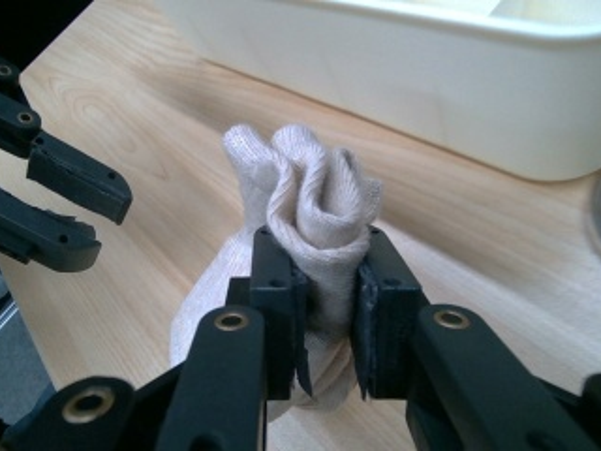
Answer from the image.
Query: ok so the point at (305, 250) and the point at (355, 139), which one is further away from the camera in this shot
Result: The point at (355, 139) is more distant.
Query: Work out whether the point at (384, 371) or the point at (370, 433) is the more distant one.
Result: The point at (370, 433) is more distant.
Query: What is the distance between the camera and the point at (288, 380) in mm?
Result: 74 mm, roughly.
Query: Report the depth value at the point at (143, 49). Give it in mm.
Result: Its depth is about 351 mm.
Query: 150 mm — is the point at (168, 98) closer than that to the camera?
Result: no
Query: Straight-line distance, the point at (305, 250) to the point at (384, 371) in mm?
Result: About 26 mm apart.
